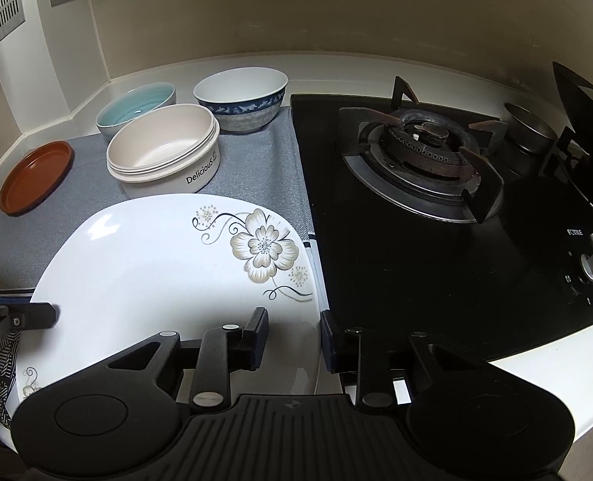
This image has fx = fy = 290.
the spot at pixel (x=322, y=159) distance to camera: 30.9 cm
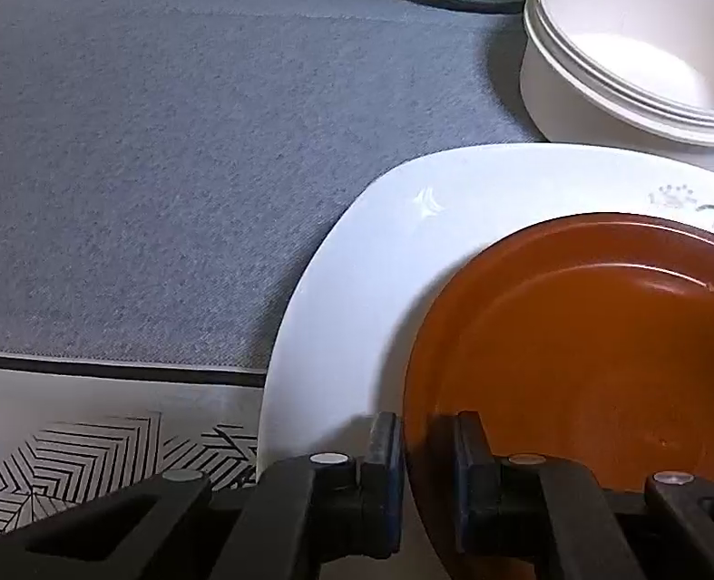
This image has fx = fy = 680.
the spot at pixel (x=44, y=207) distance to camera: 25.6 cm
